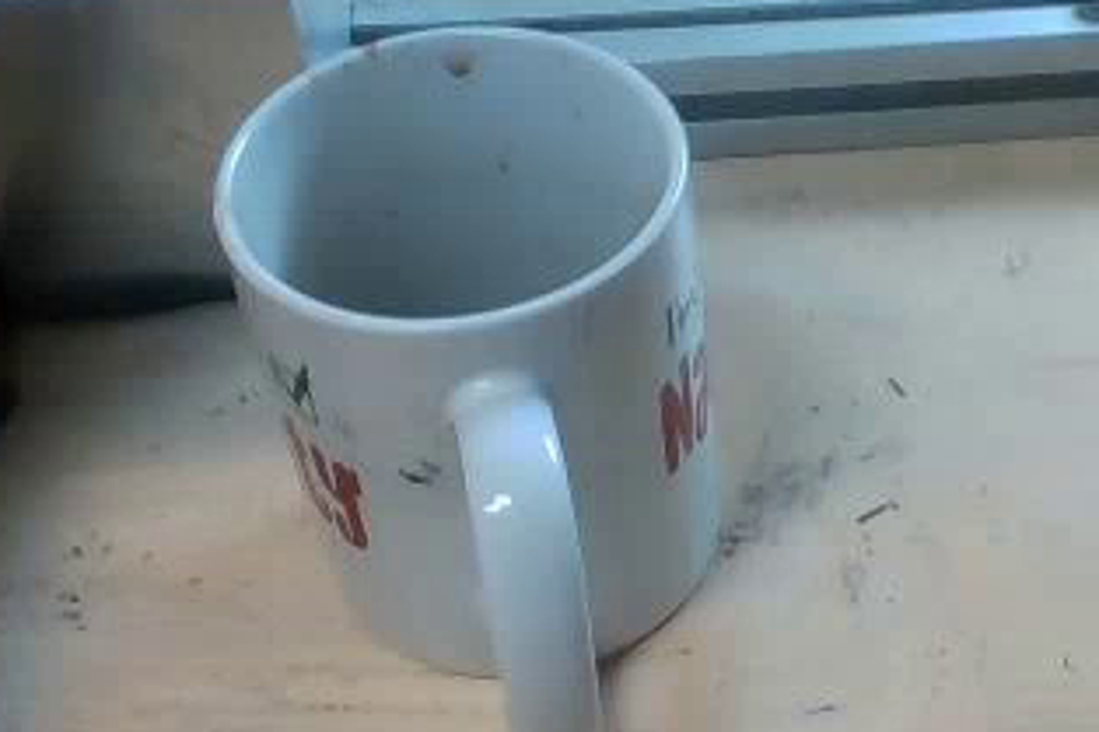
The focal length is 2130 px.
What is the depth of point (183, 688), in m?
0.427
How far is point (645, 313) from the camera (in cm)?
37.5
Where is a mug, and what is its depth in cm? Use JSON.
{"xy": [460, 344], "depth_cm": 35.8}
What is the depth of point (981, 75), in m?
0.516
